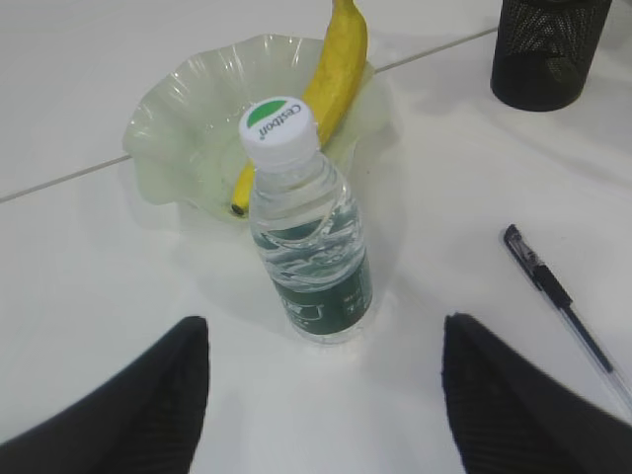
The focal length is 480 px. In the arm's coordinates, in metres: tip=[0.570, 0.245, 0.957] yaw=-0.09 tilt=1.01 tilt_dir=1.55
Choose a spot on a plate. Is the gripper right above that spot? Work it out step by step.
Plate: pixel (178, 148)
Spot straight below the gripper: below the image
Gap right in the image ~ -0.152 m
Gap up in the image ~ 0.268 m
Image right, in the arm's axes = (cos(yaw), sin(yaw)) = (cos(-0.09), sin(-0.09)) = (0.996, -0.090)
Image up, in the arm's axes = (-sin(yaw), cos(yaw)) = (0.090, 0.996)
Move = gap right * image right + gap up * image up = -0.152 * (0.996, -0.090) + 0.268 * (0.090, 0.996) = (-0.127, 0.281) m
Goal = tip + move = (0.570, 0.245) + (-0.127, 0.281) = (0.443, 0.526) m
Distance to move = sqrt((-0.127)**2 + 0.281**2) = 0.308 m
Lined up (within 0.02 m)? 0.308 >= 0.02, so no
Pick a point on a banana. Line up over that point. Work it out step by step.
Banana: pixel (325, 79)
Spot straight below the gripper: below the image
Gap right in the image ~ -0.013 m
Gap up in the image ~ 0.291 m
Image right, in the arm's axes = (cos(yaw), sin(yaw)) = (cos(-0.09), sin(-0.09)) = (0.996, -0.090)
Image up, in the arm's axes = (-sin(yaw), cos(yaw)) = (0.090, 0.996)
Move = gap right * image right + gap up * image up = -0.013 * (0.996, -0.090) + 0.291 * (0.090, 0.996) = (0.013, 0.291) m
Goal = tip + move = (0.570, 0.245) + (0.013, 0.291) = (0.583, 0.536) m
Distance to move = sqrt(0.013**2 + 0.291**2) = 0.291 m
Already lined up (within 0.02 m)? 0.291 >= 0.02, so no
